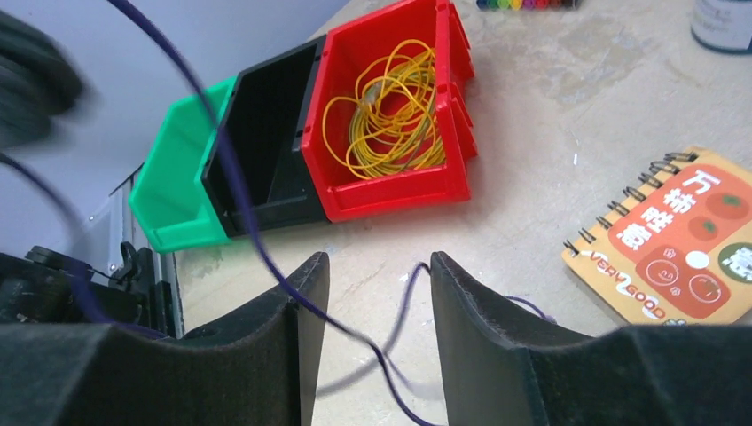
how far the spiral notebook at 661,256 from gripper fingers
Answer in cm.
16.7 cm

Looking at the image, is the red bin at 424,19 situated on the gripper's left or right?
right

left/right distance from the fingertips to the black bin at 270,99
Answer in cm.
12.6 cm to the left

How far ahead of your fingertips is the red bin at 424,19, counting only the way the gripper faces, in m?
0.263 m

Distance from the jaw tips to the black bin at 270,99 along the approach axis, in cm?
29.5 cm

